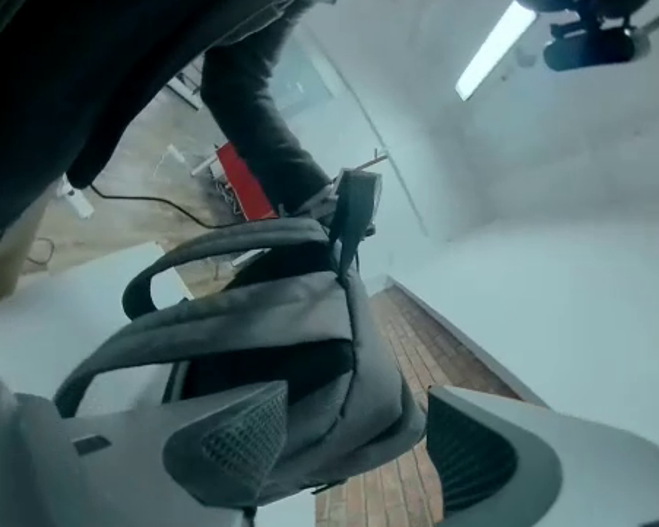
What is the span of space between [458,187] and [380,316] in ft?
7.04

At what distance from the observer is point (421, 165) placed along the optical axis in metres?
2.72

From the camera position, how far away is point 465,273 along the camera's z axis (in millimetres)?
1421

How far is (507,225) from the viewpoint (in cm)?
198.1

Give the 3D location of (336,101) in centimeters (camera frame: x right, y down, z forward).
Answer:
(5.6, -227.0, 276.4)

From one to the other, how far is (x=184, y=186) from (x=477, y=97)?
3.56m

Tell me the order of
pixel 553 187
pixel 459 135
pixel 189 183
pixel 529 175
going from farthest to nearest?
1. pixel 459 135
2. pixel 189 183
3. pixel 529 175
4. pixel 553 187

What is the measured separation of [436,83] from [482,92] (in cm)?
93.8

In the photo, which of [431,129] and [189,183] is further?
[431,129]

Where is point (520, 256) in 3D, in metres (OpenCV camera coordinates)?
(1.248, -0.070, 1.155)

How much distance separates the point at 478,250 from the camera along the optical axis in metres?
1.75

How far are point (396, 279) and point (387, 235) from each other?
81.5 centimetres

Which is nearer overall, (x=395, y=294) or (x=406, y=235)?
(x=395, y=294)

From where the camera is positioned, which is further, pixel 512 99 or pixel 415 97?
pixel 415 97

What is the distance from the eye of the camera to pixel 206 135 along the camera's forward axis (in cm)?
299.1

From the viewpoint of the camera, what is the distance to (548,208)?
1583 mm

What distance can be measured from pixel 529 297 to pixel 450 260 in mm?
1197

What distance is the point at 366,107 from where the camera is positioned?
272.6 cm

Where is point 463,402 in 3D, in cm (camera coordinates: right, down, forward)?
(4.8, 5.0, 6.2)

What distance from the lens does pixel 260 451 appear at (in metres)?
0.07

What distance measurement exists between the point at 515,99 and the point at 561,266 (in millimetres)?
1959

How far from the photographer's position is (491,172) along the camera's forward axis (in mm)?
2351

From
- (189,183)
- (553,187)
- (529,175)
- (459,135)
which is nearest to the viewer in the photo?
(553,187)
